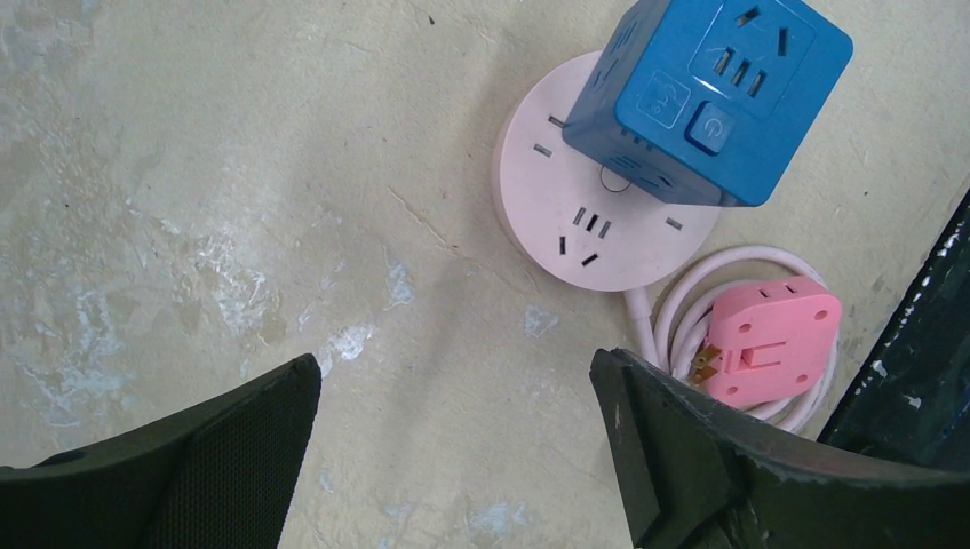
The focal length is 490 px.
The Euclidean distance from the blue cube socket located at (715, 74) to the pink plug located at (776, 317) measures 0.125 metres.
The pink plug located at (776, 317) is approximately 0.061 metres in width.
